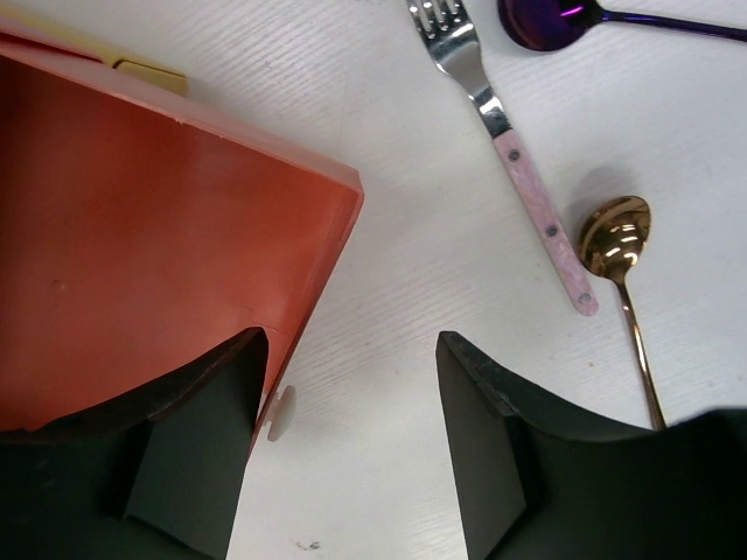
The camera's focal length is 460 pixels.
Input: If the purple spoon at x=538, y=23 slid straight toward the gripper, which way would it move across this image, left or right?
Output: left
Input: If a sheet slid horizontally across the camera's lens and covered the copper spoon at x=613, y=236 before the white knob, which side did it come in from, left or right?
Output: right
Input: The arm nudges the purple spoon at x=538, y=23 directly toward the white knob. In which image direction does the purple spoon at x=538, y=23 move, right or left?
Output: left
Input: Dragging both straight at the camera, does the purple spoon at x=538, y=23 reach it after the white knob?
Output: no
